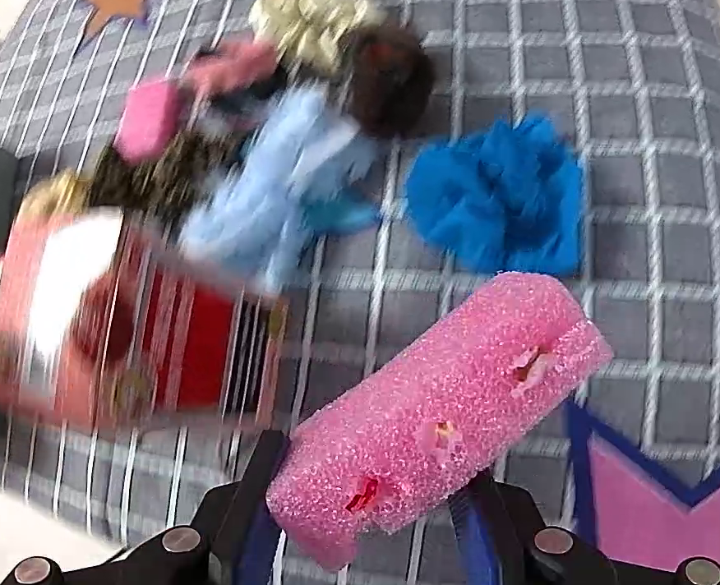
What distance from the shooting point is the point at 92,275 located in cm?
16.2

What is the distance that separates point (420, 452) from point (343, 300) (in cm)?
20.9

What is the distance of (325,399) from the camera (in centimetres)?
28.3

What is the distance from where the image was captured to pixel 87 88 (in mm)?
404

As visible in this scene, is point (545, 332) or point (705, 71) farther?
point (705, 71)

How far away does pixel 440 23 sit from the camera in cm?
31.5

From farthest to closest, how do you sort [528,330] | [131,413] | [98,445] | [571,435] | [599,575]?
[98,445] → [571,435] → [131,413] → [528,330] → [599,575]

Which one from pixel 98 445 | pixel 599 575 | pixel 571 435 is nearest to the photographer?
pixel 599 575

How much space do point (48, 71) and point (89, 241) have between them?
420mm

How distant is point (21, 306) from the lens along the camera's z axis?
0.560 ft

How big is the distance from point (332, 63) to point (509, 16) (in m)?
0.13

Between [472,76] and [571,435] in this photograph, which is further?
[472,76]

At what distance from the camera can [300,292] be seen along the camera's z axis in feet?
0.99

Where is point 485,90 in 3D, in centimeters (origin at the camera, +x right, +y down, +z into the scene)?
(7.8, -12.8, 29.6)

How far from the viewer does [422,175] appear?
0.25 metres

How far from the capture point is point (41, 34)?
1.477 ft

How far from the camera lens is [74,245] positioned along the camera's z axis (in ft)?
0.55

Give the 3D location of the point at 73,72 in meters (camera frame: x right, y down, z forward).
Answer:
(-0.288, -0.224, 0.418)

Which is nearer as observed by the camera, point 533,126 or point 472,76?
point 533,126

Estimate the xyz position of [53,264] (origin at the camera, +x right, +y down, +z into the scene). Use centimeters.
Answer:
(-11.8, -1.2, 16.9)

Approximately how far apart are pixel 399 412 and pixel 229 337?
0.543ft

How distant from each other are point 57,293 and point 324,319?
0.16 meters

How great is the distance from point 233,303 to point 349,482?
6.53 inches
